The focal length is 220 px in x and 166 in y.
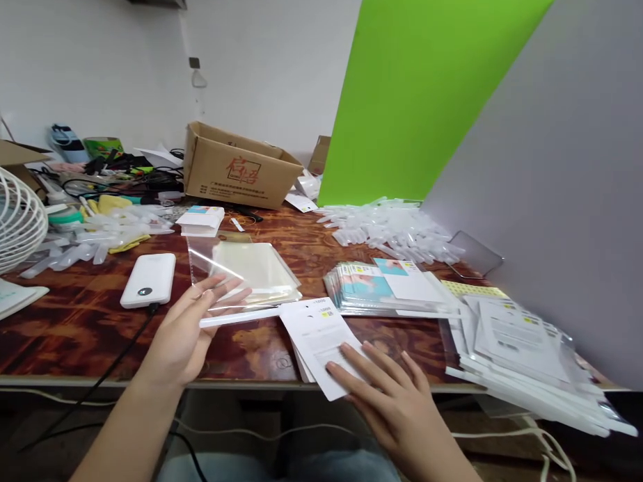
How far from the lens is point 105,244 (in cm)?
38.5

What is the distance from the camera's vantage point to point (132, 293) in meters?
0.291

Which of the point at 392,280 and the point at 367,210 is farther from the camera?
the point at 367,210

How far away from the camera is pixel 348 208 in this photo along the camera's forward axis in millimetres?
768

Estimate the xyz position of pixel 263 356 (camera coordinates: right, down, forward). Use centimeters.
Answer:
(-8.0, 21.3, 28.5)

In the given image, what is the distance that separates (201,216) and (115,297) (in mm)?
317

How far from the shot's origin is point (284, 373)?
10.72 inches

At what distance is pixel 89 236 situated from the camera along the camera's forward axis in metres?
0.384

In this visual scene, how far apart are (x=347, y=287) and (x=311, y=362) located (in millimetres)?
170

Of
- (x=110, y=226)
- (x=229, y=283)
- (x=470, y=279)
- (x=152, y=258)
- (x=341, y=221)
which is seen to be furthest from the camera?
(x=341, y=221)

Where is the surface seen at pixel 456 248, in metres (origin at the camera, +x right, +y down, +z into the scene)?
(0.335, 0.029, 0.646)

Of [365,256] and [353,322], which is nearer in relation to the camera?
[353,322]

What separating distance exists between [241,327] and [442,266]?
1.640 ft

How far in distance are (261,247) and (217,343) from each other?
25.0 centimetres

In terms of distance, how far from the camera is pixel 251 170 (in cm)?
58.2

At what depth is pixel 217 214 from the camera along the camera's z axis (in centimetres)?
57.1

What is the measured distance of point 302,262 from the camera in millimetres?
498

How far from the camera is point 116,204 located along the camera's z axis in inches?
18.42

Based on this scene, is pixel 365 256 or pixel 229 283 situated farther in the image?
pixel 365 256

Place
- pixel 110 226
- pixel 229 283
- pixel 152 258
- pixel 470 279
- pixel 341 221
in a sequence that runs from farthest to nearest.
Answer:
pixel 341 221
pixel 470 279
pixel 110 226
pixel 152 258
pixel 229 283

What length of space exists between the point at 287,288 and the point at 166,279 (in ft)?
0.720

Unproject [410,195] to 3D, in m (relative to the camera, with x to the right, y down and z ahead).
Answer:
(0.281, -0.196, 0.801)

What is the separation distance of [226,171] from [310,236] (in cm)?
32.4
